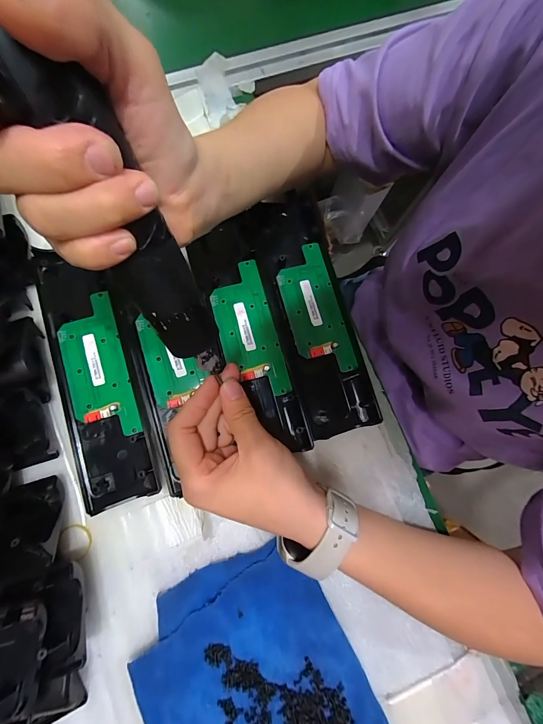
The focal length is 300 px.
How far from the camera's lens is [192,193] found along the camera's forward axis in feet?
0.522

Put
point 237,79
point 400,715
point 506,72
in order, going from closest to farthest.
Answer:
point 506,72 < point 400,715 < point 237,79

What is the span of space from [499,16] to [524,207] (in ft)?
0.362

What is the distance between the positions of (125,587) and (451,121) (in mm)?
448

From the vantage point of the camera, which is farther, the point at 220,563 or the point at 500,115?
the point at 220,563

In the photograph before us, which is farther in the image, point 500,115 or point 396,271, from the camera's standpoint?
point 396,271

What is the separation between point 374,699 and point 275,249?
1.360ft

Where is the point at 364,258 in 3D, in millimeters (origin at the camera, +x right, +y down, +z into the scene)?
(365, -405, 1195)

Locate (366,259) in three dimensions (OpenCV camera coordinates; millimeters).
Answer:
(374, -404, 1198)

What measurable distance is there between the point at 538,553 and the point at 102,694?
367 millimetres

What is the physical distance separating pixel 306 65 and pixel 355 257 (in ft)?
2.851

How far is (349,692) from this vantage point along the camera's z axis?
25.6 cm

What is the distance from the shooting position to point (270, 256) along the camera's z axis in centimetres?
31.5

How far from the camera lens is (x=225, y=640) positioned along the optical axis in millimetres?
255

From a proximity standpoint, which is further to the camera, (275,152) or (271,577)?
(271,577)

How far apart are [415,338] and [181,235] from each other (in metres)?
0.250

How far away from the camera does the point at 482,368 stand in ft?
0.824

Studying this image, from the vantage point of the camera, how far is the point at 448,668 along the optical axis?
264 millimetres

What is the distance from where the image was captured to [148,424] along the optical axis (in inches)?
11.22

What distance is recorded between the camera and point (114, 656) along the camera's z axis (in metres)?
0.253

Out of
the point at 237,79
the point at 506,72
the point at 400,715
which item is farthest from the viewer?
the point at 237,79

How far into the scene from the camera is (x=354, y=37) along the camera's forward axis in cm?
38.1

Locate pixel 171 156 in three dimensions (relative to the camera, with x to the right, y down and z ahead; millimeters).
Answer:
(-46, -94, 139)
